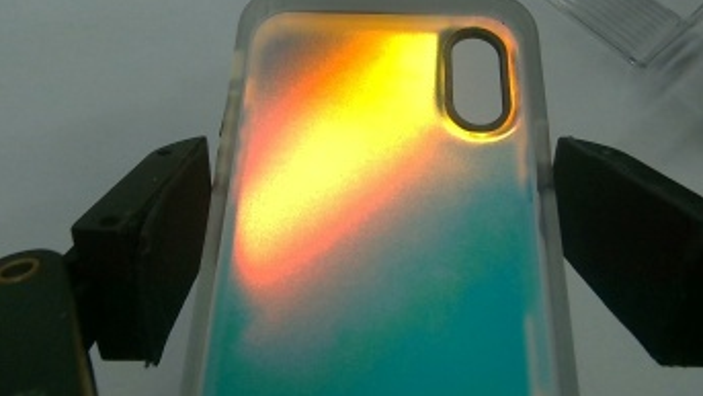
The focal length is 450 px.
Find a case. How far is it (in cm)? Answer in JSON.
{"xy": [380, 296], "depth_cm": 7.8}
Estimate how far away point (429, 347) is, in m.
0.075
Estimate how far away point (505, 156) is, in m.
0.085
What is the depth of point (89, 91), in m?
0.211
